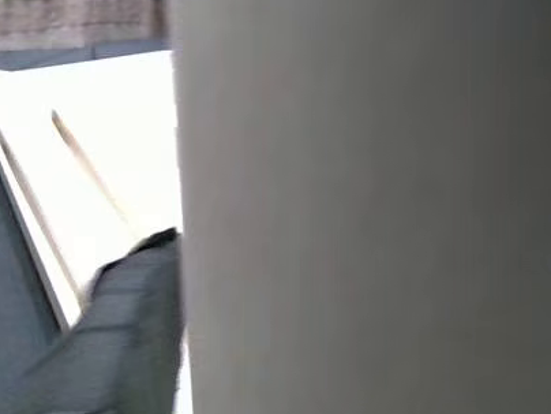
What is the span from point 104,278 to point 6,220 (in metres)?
0.306

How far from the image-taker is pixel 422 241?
0.160ft

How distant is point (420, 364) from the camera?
5.4cm

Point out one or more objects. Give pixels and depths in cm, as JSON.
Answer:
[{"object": "leg", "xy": [434, 193], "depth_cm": 4.7}]

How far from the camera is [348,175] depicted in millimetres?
48

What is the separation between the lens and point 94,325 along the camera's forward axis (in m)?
0.074

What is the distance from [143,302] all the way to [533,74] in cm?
5.8

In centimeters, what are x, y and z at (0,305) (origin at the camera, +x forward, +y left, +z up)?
(29.2, 14.6, -5.2)

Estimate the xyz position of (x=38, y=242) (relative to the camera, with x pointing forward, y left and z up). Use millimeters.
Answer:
(310, 134, -20)

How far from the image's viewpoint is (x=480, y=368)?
54 millimetres

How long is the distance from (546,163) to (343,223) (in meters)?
0.018

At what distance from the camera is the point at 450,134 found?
44mm

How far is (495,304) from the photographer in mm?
51

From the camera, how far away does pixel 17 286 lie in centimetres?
30.5

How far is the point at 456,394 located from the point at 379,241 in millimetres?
19
